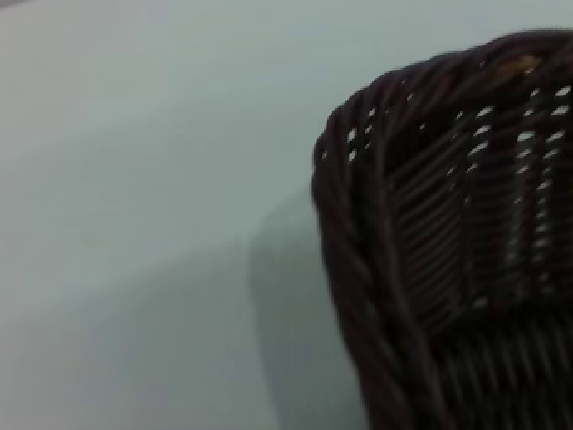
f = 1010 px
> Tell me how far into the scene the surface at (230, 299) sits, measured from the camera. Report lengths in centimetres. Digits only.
38.1
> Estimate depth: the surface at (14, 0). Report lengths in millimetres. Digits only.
443
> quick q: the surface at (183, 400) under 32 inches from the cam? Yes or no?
yes
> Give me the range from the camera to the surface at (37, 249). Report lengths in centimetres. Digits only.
38.9
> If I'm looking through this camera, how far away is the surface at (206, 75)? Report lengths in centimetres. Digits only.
43.4
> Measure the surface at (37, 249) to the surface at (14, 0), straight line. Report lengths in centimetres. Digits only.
12.3
